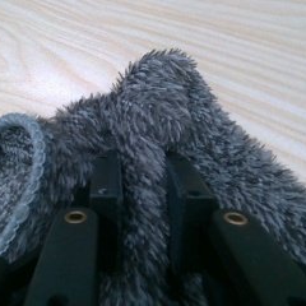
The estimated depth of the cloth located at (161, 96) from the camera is 10.4 cm.
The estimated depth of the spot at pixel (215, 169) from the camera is 10.1 cm.
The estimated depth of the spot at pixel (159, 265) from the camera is 8.0 cm.
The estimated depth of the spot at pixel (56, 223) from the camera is 6.2 cm.
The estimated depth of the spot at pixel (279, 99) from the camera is 14.9 cm.
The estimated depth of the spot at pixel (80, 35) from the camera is 15.9 cm.
